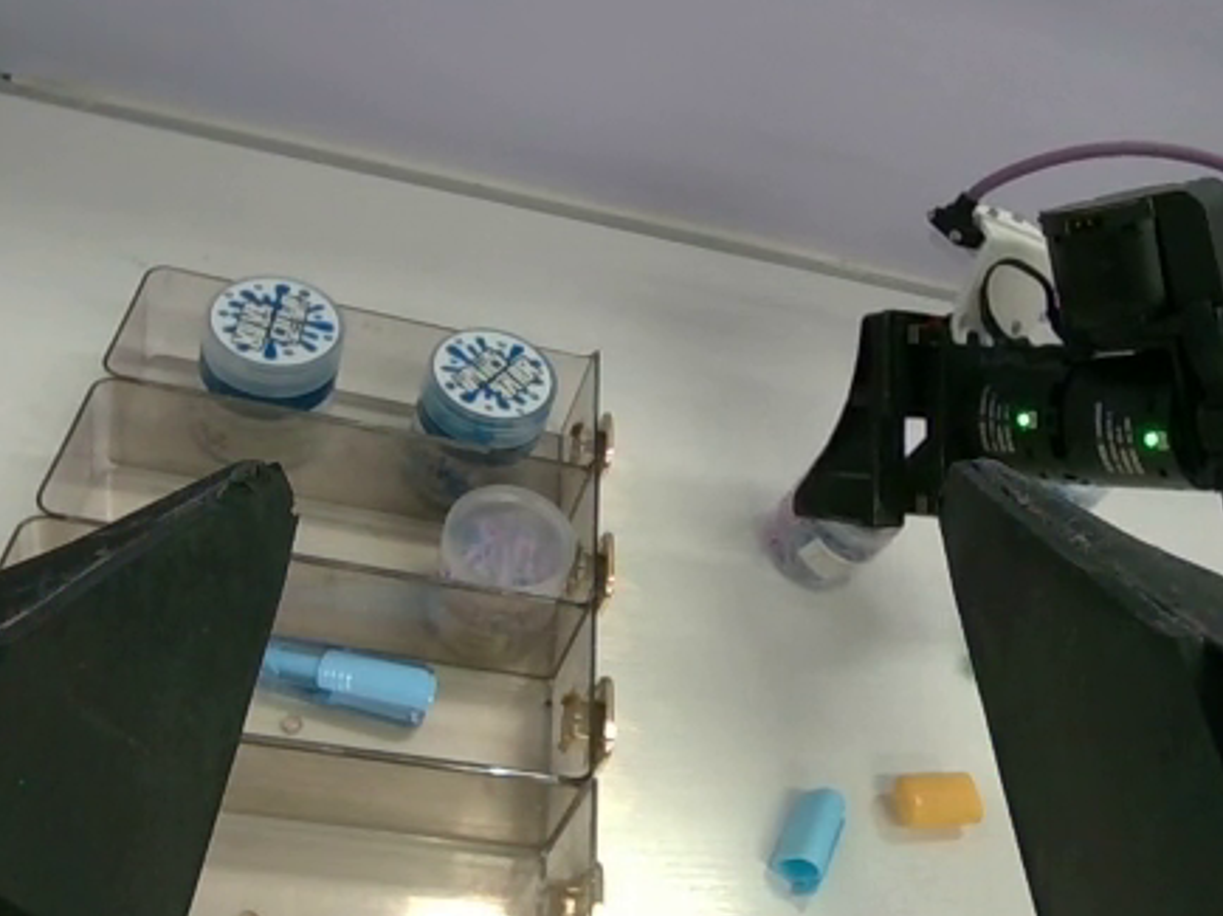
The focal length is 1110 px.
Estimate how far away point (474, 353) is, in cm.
53.9
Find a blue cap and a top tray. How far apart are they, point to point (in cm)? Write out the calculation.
Blue cap: pixel (821, 810), depth ≈ 48.2 cm
Top tray: pixel (387, 350), depth ≈ 57.4 cm
Gap across the image ≈ 29.3 cm
Depth gap = 57.4 - 48.2 = 9.2 cm
Distance = sqrt(gap across the image^2 + depth gap^2) = sqrt(29.3^2 + 9.2^2) = 30.7 cm
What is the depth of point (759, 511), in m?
0.623
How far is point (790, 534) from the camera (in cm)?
59.0
